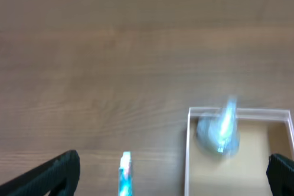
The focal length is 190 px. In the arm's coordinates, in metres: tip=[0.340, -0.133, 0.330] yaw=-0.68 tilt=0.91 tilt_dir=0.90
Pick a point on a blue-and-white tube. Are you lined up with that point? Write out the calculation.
Blue-and-white tube: at (124, 177)
Where the gripper would land if lowered straight down: (177, 178)
Error right in the image ≈ -0.109 m
Error up in the image ≈ 0.002 m
Image right, in the arm's axes = (cos(yaw), sin(yaw)) = (cos(-0.68), sin(-0.68)) = (0.778, -0.629)
Image up, in the arm's axes = (-sin(yaw), cos(yaw)) = (0.629, 0.778)
Move = error right × image right + error up × image up = -0.109 × (0.778, -0.629) + 0.002 × (0.629, 0.778) = (-0.084, 0.070) m
Target = tip + move = (0.340, -0.133) + (-0.084, 0.070) = (0.256, -0.063) m
Length of the move = √((-0.084)² + 0.070²) = 0.109 m
Lined up (within 0.02 m)? 0.109 ≥ 0.02, so no
